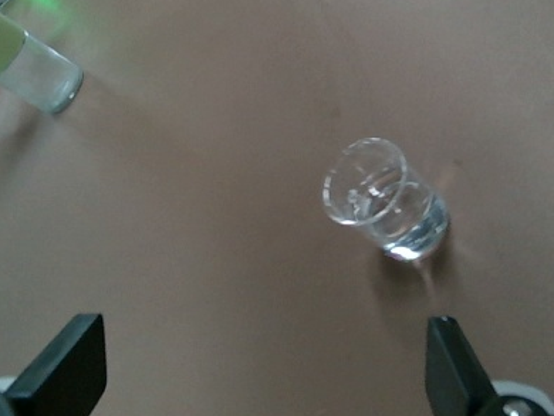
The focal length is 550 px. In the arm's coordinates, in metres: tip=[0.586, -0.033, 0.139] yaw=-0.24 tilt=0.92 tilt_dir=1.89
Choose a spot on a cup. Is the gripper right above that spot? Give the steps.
Cup: pixel (375, 193)
Spot straight below the gripper: (454, 396)
Error right in the picture: about -0.025 m
Error up in the picture: about 0.112 m
Picture right, in the arm's axes = (cos(yaw), sin(yaw)) = (cos(-0.24), sin(-0.24)) = (0.971, -0.238)
Picture up, in the arm's axes = (-sin(yaw), cos(yaw)) = (0.238, 0.971)
Move = error right * picture right + error up * picture up = -0.025 * (0.971, -0.238) + 0.112 * (0.238, 0.971) = (0.002, 0.115) m
Target = tip + move = (0.586, -0.033) + (0.002, 0.115) = (0.588, 0.082) m
Length of the move = sqrt(0.002^2 + 0.115^2) = 0.115 m
Lined up (within 0.02 m)? 0.115 >= 0.02, so no
